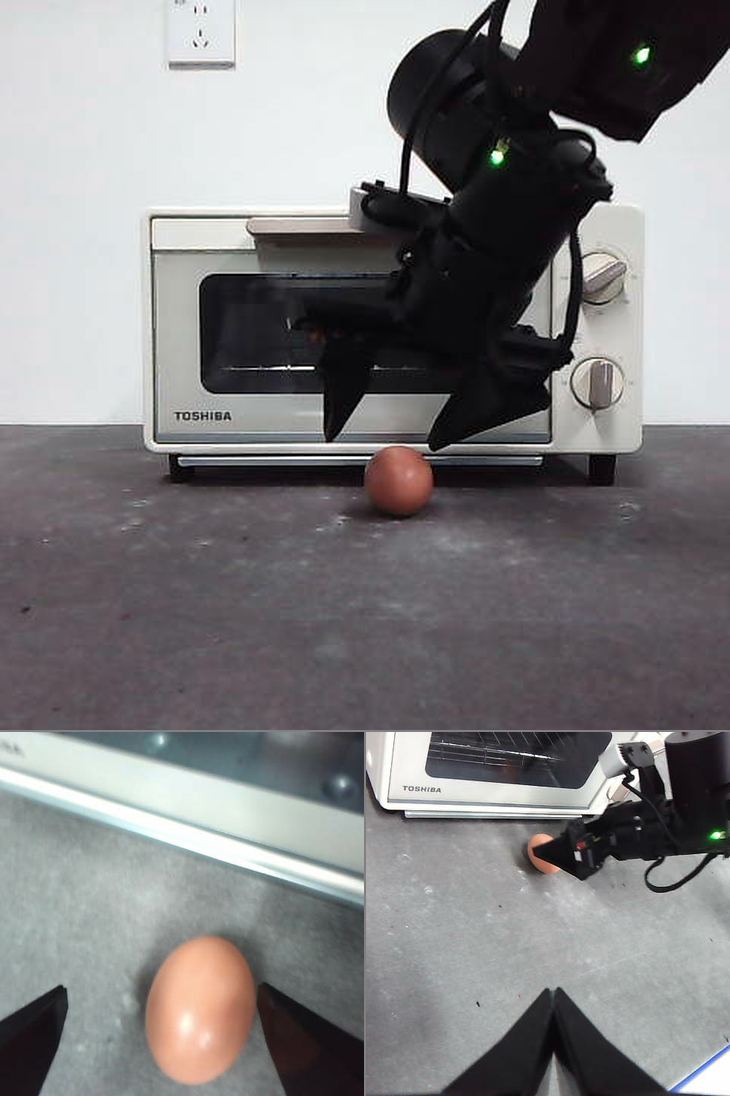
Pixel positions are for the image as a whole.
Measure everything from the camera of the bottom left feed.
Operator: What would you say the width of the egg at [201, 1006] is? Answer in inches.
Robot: 1.7 inches
